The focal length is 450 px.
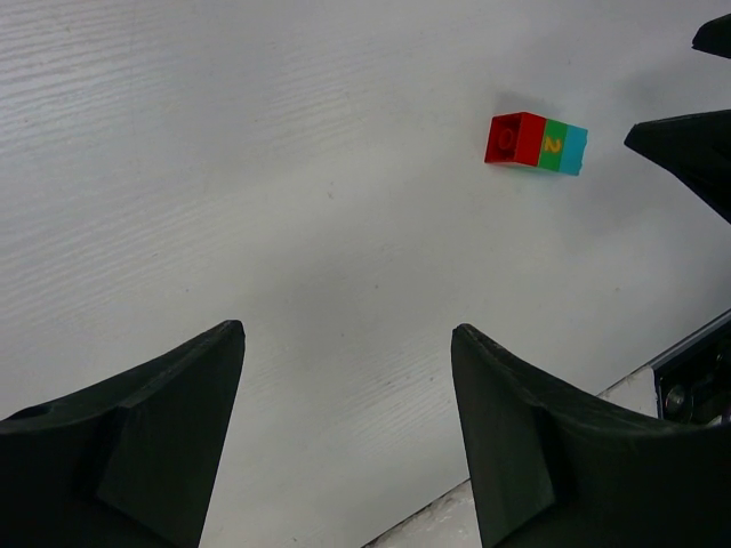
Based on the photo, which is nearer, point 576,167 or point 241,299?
point 241,299

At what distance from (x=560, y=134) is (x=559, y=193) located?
6.2 centimetres

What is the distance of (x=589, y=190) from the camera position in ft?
1.159

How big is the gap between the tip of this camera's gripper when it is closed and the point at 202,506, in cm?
6.5

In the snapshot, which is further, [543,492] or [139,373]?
[139,373]

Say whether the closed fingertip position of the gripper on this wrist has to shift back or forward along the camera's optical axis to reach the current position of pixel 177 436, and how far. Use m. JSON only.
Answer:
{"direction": "back", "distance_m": 0.052}

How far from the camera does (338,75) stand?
26.0 centimetres

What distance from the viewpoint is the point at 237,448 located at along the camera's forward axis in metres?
0.286

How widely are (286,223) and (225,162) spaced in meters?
0.048

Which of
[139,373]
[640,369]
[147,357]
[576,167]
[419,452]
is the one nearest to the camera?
[139,373]

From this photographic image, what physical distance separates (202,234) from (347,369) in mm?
130

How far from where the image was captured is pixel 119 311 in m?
0.243

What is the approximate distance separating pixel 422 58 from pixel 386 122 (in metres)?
0.046

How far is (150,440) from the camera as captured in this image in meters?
0.086

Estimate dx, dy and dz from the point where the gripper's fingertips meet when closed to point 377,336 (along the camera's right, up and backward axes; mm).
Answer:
(17, -21, -159)

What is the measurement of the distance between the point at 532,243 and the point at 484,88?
0.395ft

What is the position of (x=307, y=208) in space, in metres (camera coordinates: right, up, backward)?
(-0.032, 0.044, -0.270)

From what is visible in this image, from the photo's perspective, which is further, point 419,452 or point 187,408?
point 419,452

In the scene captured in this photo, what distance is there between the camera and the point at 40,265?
0.735 feet

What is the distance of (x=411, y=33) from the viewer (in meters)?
0.272

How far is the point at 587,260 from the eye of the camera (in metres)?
0.369

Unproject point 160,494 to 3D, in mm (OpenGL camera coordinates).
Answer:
(-41, -44, -90)

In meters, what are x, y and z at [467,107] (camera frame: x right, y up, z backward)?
(0.071, 0.116, -0.297)

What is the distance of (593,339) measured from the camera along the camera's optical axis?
0.393 meters

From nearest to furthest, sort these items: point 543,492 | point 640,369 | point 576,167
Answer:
1. point 543,492
2. point 576,167
3. point 640,369

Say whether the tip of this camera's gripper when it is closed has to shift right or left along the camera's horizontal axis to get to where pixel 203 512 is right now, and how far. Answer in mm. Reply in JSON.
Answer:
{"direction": "left", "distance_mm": 35}

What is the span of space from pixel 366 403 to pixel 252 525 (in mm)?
113
